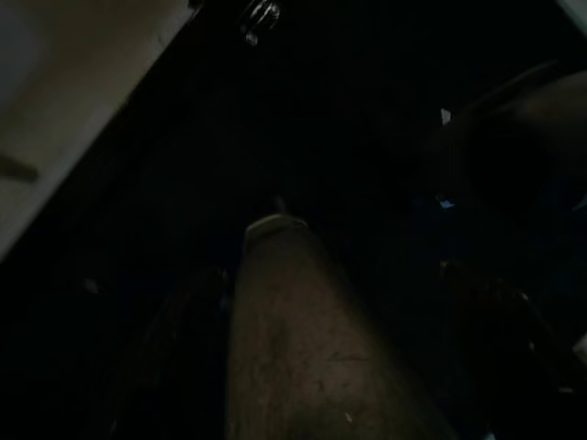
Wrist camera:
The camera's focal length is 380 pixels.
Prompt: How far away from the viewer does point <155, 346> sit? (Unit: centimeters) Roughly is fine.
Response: 7 centimeters.

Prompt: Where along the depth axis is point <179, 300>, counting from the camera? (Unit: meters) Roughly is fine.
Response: 0.09 meters.

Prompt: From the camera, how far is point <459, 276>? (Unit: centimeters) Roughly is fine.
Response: 10 centimeters.

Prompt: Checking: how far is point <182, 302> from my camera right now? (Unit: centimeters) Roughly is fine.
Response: 9 centimeters.

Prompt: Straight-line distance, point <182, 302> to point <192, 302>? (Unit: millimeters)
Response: 3 millimeters.

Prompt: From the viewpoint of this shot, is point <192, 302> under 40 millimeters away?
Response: No.

